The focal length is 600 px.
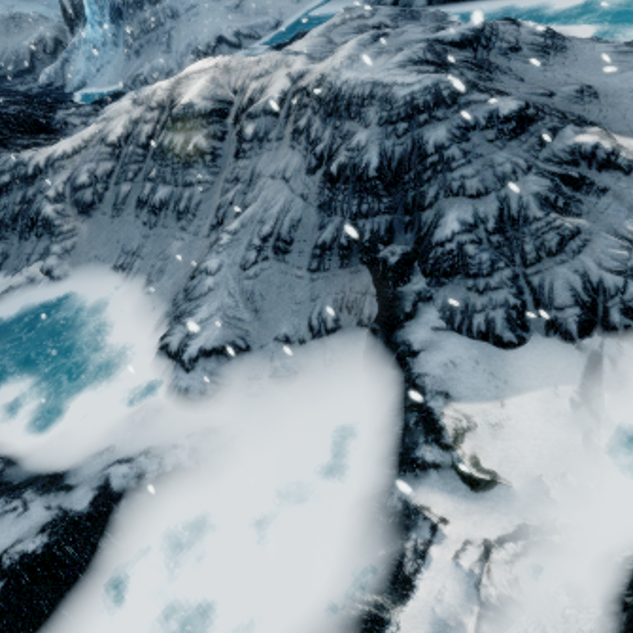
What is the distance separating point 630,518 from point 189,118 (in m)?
7.30

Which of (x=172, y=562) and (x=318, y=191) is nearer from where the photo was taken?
(x=172, y=562)

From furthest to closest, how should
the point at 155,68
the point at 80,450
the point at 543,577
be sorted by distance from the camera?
the point at 155,68 → the point at 80,450 → the point at 543,577

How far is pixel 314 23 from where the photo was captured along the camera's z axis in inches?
607

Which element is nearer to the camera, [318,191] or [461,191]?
[461,191]

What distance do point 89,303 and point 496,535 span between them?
20.6 ft

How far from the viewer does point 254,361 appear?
6.14 meters

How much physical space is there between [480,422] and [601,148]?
2906mm

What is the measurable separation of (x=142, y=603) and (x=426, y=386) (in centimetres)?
275

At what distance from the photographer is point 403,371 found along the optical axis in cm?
537

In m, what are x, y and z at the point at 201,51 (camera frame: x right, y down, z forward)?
(-3.20, -7.35, 15.54)

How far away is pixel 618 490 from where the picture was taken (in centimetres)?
440

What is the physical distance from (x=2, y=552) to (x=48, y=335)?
13.1 feet

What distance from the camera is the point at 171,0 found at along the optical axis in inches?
660

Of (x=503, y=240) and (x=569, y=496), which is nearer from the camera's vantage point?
(x=569, y=496)

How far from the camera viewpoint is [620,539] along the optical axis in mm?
4194

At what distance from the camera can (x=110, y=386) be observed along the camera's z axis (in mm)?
7022

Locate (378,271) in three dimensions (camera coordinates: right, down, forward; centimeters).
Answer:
(58, -48, 594)

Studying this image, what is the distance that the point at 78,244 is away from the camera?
9.35 meters

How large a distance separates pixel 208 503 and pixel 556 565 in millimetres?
2658

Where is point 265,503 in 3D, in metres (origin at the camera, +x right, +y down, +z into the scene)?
(-0.44, 1.44, 5.20)

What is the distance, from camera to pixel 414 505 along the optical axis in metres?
4.48

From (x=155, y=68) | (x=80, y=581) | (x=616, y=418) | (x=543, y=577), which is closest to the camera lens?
(x=543, y=577)
